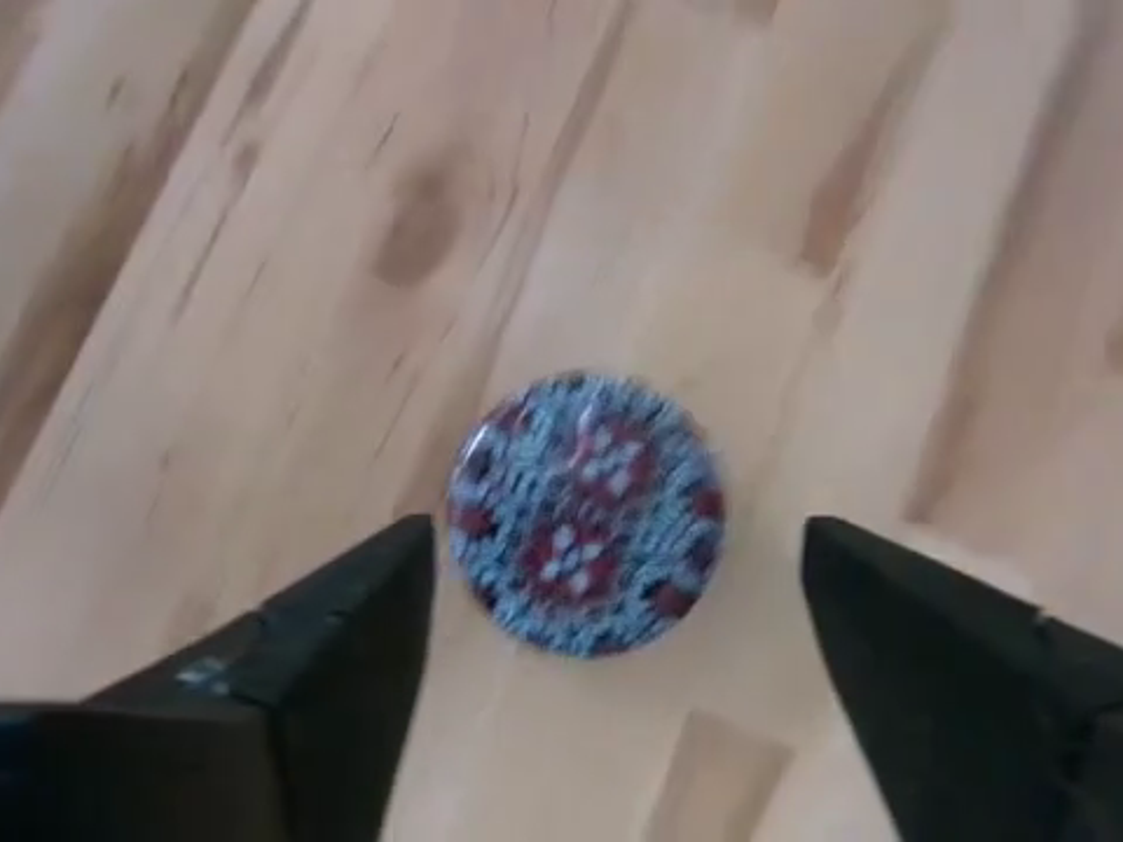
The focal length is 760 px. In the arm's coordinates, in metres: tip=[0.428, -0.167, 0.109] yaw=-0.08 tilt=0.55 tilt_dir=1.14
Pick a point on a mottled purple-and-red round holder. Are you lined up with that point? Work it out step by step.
Mottled purple-and-red round holder: pixel (586, 513)
Spot straight below the gripper: (546, 560)
Offset right in the picture: about 0.008 m
Offset up in the picture: about 0.010 m
Picture right, in the arm's axes = (cos(yaw), sin(yaw)) = (cos(-0.08), sin(-0.08)) = (0.997, -0.080)
Picture up, in the arm's axes = (-sin(yaw), cos(yaw)) = (0.080, 0.997)
Move = offset right * picture right + offset up * picture up = 0.008 * (0.997, -0.080) + 0.010 * (0.080, 0.997) = (0.009, 0.009) m
Target = tip + move = (0.428, -0.167) + (0.009, 0.009) = (0.437, -0.158) m
Length of the move = sqrt(0.009^2 + 0.009^2) = 0.013 m
Lined up (within 0.02 m)? 0.013 < 0.02, so yes
